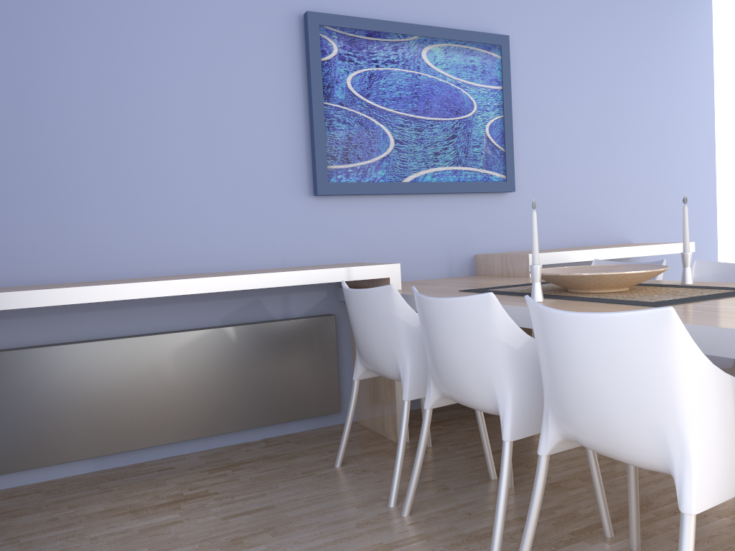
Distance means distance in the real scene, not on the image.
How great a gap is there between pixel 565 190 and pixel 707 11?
189 centimetres

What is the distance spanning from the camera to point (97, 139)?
278 centimetres

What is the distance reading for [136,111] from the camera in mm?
2849

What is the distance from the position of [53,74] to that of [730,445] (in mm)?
2775

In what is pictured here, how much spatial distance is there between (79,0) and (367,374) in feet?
6.66

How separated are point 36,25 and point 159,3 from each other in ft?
1.73

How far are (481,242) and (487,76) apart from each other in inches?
37.4

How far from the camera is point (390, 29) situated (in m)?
3.33

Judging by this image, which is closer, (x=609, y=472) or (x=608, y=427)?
(x=608, y=427)

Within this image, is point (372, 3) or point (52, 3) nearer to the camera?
point (52, 3)

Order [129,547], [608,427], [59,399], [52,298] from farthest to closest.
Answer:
[59,399], [52,298], [129,547], [608,427]

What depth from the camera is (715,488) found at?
1.32 m

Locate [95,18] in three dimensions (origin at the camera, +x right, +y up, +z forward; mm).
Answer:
(-1183, 1118, 2765)

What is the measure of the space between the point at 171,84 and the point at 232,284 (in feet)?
3.36

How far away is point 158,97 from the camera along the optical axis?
2891mm

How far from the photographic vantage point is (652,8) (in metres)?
4.31

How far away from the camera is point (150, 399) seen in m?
2.83

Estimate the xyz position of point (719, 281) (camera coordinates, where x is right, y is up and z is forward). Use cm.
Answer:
(153, -3, 277)

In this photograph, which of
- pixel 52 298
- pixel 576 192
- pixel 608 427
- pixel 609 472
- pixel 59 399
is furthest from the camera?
pixel 576 192

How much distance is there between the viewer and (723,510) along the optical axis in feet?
6.92

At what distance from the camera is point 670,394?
4.28ft

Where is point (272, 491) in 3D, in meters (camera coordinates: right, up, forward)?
(-0.37, -0.84, 2.47)

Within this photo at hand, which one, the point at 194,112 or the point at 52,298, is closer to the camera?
the point at 52,298
